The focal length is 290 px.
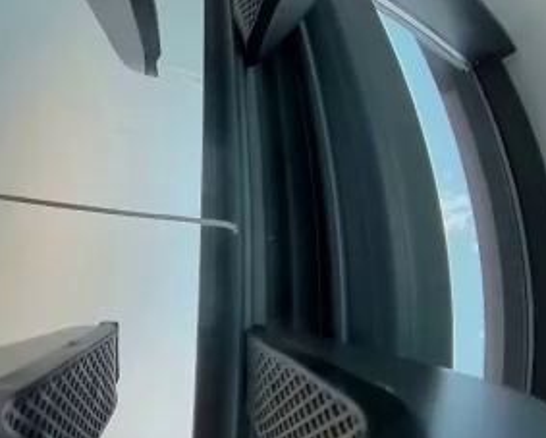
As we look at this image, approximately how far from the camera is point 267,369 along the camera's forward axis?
93 mm

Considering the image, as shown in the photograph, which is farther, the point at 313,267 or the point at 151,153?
the point at 151,153

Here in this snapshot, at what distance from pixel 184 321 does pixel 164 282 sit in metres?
0.026

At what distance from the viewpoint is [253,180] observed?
11.8 centimetres

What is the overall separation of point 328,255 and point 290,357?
4.5 centimetres

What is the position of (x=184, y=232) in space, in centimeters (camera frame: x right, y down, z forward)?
(-5.4, 0.9, 17.5)

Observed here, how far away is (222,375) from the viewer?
0.106m

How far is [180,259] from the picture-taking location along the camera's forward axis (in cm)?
17.0

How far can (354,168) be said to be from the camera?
0.383 ft

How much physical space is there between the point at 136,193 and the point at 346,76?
0.426 ft

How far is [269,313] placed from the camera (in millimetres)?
114

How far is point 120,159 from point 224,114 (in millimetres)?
82

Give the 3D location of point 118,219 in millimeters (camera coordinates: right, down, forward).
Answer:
(-88, 2, 153)

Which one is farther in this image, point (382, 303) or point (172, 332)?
point (172, 332)

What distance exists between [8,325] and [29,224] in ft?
0.188

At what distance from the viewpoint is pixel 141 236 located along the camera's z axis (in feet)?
0.522

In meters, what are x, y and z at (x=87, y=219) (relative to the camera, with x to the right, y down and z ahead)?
(-0.103, 0.002, 0.142)

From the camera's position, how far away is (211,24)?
0.414 feet

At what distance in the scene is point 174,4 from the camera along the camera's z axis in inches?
8.05

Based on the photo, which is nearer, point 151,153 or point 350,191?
point 350,191
